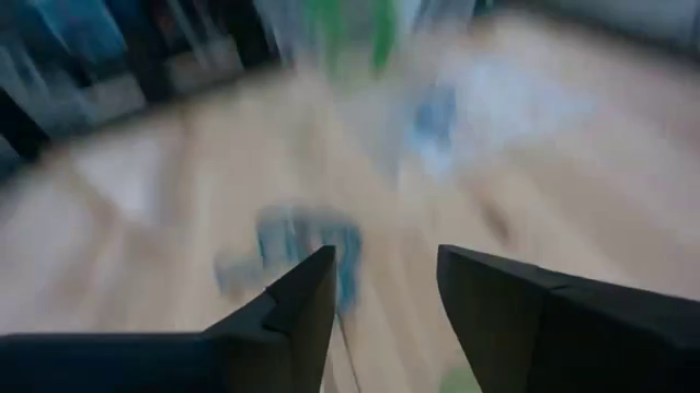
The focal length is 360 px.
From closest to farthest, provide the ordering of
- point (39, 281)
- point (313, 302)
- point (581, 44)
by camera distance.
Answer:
point (313, 302)
point (39, 281)
point (581, 44)

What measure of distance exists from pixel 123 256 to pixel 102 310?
56mm

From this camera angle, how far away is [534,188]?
0.818ft

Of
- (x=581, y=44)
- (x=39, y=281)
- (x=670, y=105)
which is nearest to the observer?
(x=670, y=105)

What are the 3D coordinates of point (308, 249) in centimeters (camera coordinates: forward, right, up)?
(26.2, -3.1, -3.9)

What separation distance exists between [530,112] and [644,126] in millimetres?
82

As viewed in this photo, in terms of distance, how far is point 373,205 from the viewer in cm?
27.9

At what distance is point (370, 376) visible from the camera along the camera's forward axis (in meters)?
0.19

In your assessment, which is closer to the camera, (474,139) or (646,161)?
(646,161)

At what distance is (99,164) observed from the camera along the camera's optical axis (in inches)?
18.43

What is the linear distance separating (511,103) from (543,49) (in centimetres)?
11.4

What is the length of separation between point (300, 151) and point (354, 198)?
0.335ft

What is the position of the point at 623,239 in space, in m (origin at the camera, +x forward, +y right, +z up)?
(0.205, 0.161, -0.025)

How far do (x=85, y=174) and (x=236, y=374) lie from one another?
1.761ft

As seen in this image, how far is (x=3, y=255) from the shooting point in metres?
0.36

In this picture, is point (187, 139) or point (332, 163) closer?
point (332, 163)

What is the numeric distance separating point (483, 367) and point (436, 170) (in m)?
0.22

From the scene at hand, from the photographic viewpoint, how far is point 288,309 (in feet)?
0.21

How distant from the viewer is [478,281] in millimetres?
81

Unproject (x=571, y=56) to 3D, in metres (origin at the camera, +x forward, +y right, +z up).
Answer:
(0.365, 0.231, 0.146)

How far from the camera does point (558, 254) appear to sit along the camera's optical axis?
20.8 cm

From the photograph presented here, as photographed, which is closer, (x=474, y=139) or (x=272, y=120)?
(x=474, y=139)

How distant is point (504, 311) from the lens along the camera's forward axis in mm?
70
